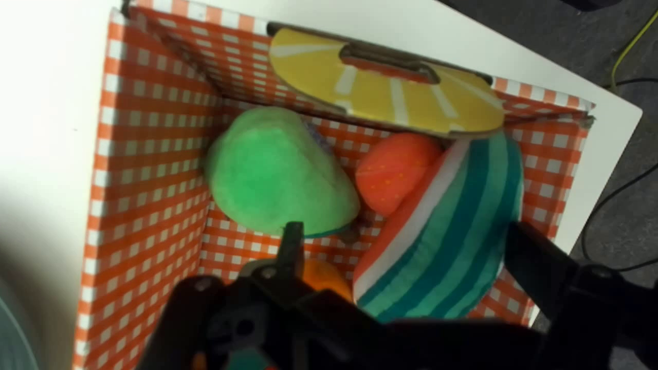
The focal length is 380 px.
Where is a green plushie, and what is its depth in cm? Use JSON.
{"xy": [277, 179], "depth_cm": 17.0}
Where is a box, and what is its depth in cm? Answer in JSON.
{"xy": [188, 72], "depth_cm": 16.4}
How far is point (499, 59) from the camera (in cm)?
23.8
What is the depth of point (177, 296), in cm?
10.3
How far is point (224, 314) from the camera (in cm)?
10.9
